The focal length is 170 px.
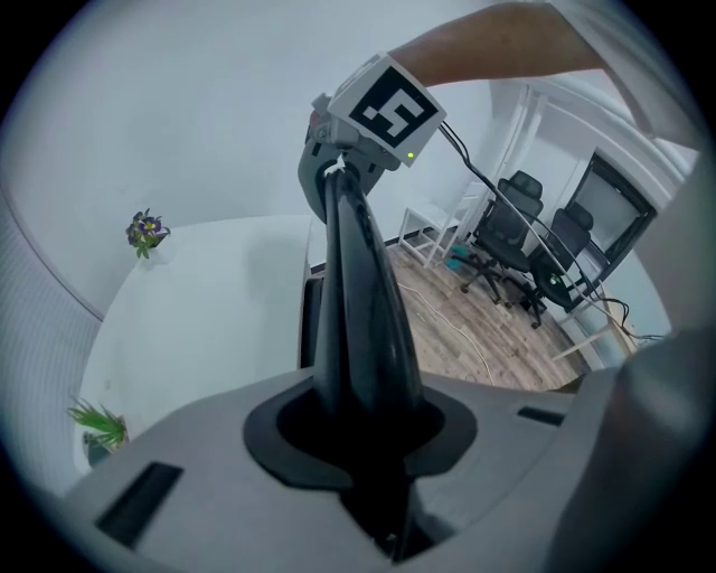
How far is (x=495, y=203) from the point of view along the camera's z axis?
103.9cm

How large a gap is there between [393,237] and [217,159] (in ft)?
5.010

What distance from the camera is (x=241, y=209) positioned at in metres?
0.713

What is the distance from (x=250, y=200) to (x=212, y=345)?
2.514 feet

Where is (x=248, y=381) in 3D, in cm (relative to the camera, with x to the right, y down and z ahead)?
(-15.6, 14.3, 20.2)

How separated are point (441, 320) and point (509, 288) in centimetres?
119.4

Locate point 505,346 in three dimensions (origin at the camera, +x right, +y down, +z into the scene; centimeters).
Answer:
(127.7, 53.6, 111.3)

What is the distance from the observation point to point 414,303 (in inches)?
50.99

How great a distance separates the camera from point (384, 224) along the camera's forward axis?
4.750ft

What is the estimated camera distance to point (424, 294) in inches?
53.77

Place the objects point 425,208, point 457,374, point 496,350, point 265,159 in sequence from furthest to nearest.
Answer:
1. point 425,208
2. point 496,350
3. point 457,374
4. point 265,159

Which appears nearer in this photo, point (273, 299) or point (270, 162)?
point (273, 299)

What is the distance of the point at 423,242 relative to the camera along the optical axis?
1859mm

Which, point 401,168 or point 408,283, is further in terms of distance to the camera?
point 408,283

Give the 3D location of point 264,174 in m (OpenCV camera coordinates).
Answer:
(-0.434, -0.525, 0.665)

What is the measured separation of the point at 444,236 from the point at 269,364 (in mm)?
2328

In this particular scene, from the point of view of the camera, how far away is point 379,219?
1375 mm

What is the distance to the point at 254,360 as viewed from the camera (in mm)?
223

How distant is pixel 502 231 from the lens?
4.447 feet

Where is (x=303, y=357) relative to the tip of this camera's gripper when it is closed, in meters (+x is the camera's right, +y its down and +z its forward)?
(-0.091, 0.065, 0.141)

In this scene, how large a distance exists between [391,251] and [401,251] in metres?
0.113

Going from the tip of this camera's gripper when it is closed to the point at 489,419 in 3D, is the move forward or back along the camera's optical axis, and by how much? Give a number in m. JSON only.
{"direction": "back", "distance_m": 0.064}

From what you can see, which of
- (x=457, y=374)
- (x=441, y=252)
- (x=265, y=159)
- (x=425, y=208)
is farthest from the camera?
(x=441, y=252)

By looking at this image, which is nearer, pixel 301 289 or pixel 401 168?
pixel 301 289

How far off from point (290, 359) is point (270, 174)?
33.36 inches

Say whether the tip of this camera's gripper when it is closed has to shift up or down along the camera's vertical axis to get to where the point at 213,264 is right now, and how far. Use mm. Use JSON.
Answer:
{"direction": "up", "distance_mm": 100}

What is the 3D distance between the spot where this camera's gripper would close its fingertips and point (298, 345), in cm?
17.7
